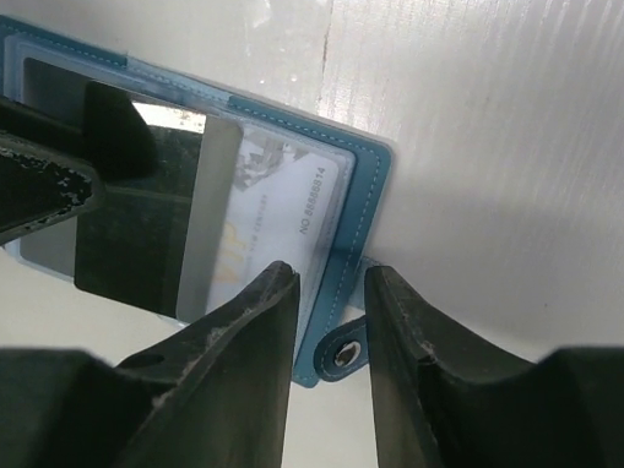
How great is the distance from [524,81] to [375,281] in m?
0.072

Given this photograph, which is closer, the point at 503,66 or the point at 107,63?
the point at 503,66

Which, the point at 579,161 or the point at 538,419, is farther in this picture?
the point at 579,161

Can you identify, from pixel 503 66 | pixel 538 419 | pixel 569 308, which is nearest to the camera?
pixel 538 419

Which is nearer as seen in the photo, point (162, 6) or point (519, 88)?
point (519, 88)

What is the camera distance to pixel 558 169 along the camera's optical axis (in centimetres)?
13.9

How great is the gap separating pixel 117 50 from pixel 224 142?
0.052m

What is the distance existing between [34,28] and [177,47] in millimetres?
60

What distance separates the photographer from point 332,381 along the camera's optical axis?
19.5cm

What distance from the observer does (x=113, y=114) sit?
0.569 feet

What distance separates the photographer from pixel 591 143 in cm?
13.4

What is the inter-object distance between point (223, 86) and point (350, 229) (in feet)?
0.214

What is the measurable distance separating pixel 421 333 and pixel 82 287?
168 mm

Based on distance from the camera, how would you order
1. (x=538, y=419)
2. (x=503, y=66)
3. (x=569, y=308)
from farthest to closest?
(x=569, y=308)
(x=503, y=66)
(x=538, y=419)

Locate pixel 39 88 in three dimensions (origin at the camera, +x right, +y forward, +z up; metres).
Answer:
(-0.100, 0.180, 0.054)

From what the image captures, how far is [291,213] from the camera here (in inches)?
6.61

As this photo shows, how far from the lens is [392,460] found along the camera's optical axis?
84mm

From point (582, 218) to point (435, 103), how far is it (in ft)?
0.188

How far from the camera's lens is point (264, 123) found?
16.2 centimetres

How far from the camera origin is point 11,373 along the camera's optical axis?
0.111ft

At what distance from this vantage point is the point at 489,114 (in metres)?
0.140

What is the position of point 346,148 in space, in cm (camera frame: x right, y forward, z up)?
(1.1, 15.7, 2.8)

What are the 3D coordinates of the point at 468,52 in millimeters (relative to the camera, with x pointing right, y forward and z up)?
(46, 135, 53)
